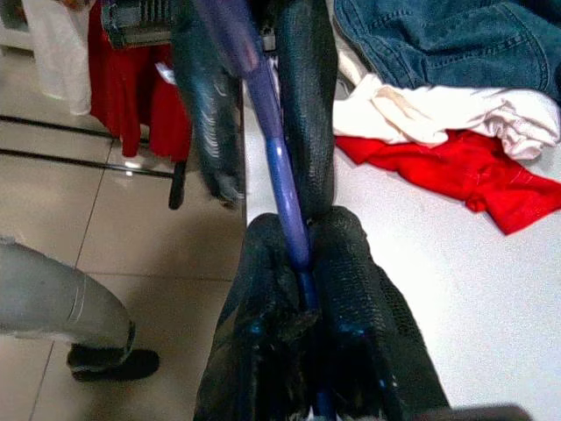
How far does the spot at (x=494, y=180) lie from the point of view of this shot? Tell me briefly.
Its depth is about 0.406m.
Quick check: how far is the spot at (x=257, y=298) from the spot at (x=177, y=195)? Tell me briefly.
Roughly 1.043m in a straight line.
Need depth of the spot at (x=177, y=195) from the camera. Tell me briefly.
Approximately 1.061m.
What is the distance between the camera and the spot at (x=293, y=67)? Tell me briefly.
The camera is 0.091m from the spot at (x=293, y=67).
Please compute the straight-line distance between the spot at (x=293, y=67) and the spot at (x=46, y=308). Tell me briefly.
That's roughly 0.461m.
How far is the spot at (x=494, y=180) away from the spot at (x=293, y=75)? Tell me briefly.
Around 0.398m.
